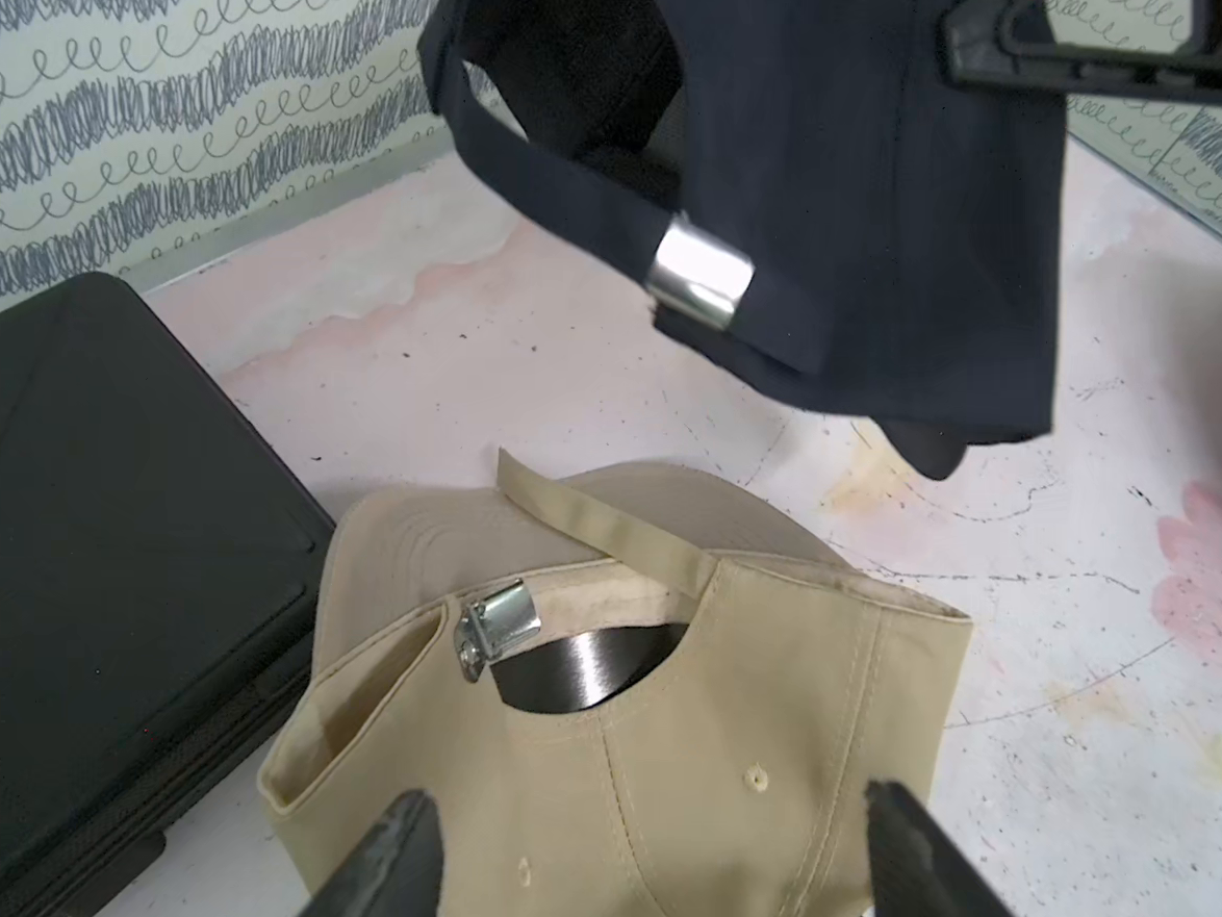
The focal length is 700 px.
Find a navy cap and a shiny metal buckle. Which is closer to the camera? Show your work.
Navy cap: at (857, 94), depth ≈ 17.7 cm
Shiny metal buckle: at (701, 270), depth ≈ 15.6 cm
Depths: 15.6 < 17.7
Answer: shiny metal buckle
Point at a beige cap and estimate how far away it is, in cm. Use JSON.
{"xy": [804, 688], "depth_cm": 24.7}
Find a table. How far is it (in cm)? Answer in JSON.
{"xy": [1075, 744], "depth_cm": 31.7}
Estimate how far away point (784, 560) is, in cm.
26.5
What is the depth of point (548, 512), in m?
0.308
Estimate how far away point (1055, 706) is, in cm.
32.4
